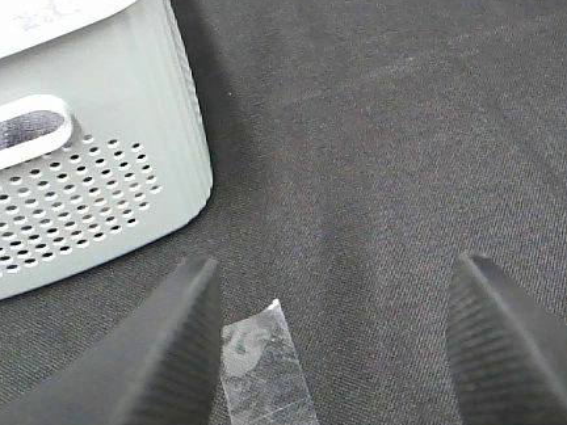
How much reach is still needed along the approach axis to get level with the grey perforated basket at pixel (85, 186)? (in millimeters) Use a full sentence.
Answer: Measured along the approach axis, the fingertips are short of the grey perforated basket at pixel (85, 186) by 233 millimeters.
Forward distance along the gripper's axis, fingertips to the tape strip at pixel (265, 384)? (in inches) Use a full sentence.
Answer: The tape strip at pixel (265, 384) lies ahead of the gripper tips, along the gripper axis, by 7.7 inches.
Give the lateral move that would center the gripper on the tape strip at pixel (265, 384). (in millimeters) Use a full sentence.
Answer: The sideways correction needed to align the end effector with the tape strip at pixel (265, 384) is 35 millimeters left.
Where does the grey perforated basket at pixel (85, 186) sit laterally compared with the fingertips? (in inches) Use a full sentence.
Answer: Taken left-right from the claw, the grey perforated basket at pixel (85, 186) is located 5.3 inches left.
